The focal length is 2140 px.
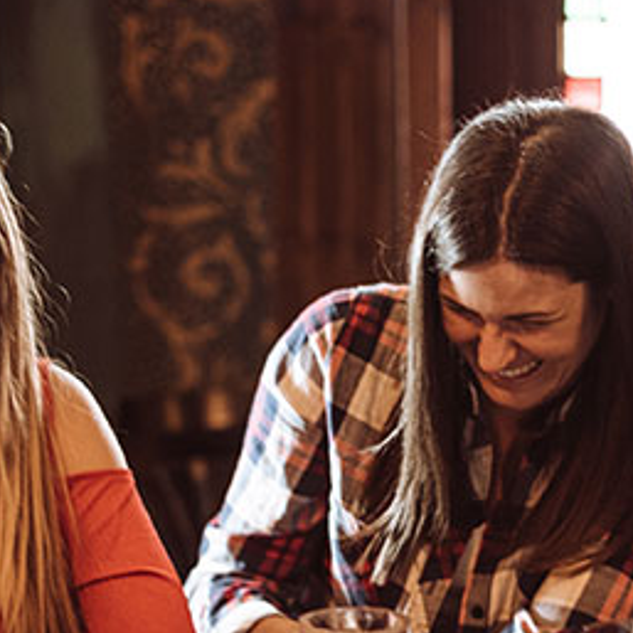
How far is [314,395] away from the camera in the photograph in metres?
2.60

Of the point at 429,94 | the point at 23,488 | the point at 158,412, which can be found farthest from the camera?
the point at 429,94

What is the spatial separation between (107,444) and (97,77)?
3.25 m

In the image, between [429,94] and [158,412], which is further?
[429,94]

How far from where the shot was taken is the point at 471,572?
249cm

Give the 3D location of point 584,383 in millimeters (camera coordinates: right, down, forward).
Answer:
(311, 77, 2476)

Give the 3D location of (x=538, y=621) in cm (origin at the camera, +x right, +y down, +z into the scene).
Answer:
(25, 34, 236)

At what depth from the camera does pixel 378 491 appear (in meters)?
2.56

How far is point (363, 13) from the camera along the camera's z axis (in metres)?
5.41

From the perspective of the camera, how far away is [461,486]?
2522mm

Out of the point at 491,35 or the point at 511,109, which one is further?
the point at 491,35

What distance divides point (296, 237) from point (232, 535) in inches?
113

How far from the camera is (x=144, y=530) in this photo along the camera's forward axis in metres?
2.36

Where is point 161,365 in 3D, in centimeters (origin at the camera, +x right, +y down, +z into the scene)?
(-41, 13, 563)

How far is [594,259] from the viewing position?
2.41 meters

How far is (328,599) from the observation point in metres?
2.66

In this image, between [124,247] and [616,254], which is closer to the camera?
[616,254]

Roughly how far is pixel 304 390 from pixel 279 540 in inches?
7.4

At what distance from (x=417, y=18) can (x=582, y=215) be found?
3105 mm

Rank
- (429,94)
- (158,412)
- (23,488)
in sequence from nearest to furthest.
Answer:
1. (23,488)
2. (158,412)
3. (429,94)

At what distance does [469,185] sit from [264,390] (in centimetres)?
44

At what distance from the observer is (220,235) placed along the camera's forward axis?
558 cm

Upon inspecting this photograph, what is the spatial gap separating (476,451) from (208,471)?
148 centimetres
